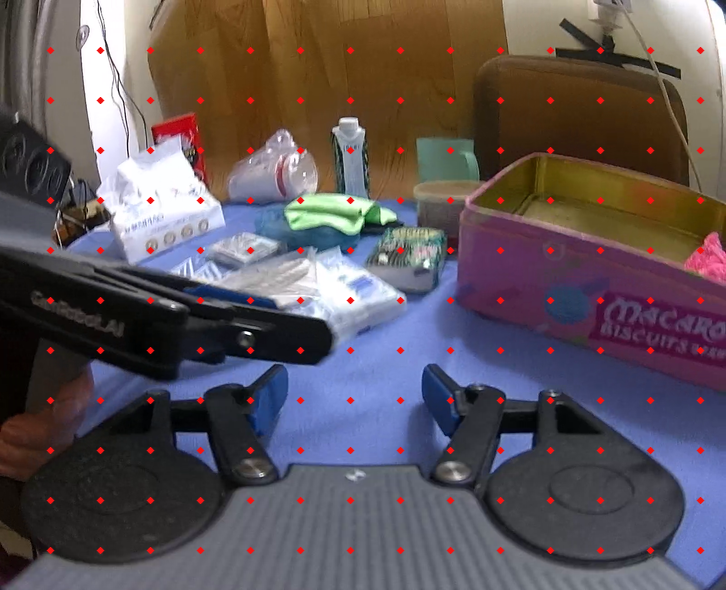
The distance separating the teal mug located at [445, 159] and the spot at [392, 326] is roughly 279 millimeters.
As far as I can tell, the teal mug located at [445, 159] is 393 millimeters from the camera.
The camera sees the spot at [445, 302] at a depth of 225 millimeters.
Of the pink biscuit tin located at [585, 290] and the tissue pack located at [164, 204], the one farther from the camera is the tissue pack.
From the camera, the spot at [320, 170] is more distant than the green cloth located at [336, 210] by 264 millimeters.
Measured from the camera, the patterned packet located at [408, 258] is 244 millimeters away.
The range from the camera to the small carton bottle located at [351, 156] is 449 millimeters.
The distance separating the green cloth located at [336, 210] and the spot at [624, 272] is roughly 249 millimeters.
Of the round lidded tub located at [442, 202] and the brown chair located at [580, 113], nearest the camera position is the round lidded tub.
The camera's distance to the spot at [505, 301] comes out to 194 millimeters.
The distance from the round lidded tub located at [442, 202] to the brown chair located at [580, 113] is 302 millimeters.
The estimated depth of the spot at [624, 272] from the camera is 133 millimeters.
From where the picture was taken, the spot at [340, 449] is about 137 millimeters away.
